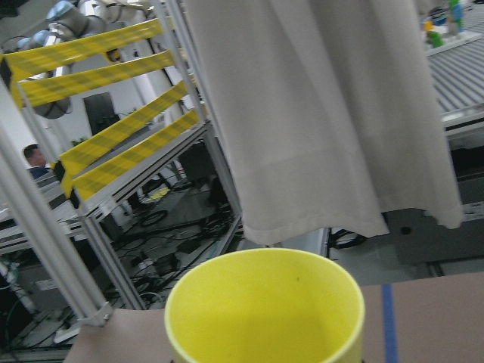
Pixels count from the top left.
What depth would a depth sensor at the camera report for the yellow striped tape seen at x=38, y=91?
1256 mm
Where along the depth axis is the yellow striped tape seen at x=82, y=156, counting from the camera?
1371 mm
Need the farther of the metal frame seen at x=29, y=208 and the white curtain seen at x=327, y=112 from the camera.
the white curtain
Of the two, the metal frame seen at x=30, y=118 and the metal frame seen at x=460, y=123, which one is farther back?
the metal frame seen at x=30, y=118
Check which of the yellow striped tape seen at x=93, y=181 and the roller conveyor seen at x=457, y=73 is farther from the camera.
the yellow striped tape
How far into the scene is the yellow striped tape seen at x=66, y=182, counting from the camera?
1263 mm
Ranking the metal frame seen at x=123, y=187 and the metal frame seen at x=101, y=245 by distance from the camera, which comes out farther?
the metal frame seen at x=123, y=187
